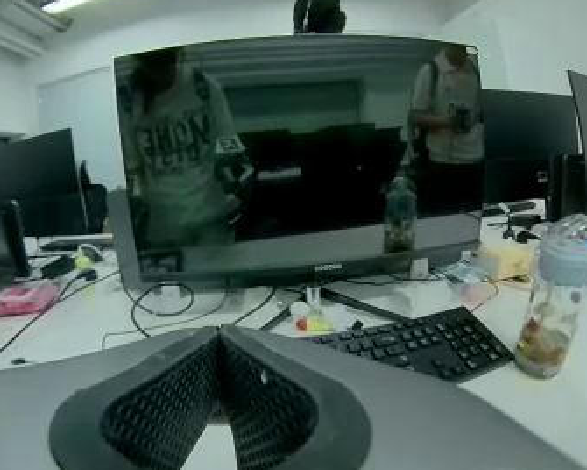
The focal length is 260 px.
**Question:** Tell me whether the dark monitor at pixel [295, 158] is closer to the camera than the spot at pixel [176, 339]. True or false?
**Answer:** False.

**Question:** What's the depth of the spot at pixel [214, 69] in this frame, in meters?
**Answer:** 0.311

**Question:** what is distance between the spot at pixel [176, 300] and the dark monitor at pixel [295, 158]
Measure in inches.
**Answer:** 15.1

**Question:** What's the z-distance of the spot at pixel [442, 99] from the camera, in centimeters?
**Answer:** 39.1

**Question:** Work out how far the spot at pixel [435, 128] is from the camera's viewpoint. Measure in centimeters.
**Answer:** 40.3

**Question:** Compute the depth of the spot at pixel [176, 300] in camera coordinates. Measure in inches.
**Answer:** 20.5

